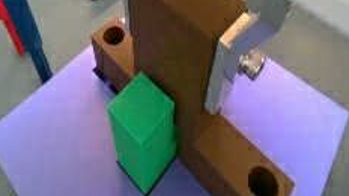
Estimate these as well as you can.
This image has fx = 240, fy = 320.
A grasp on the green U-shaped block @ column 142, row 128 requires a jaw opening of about 6 cm.
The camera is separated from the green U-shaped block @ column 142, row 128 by 14 cm.
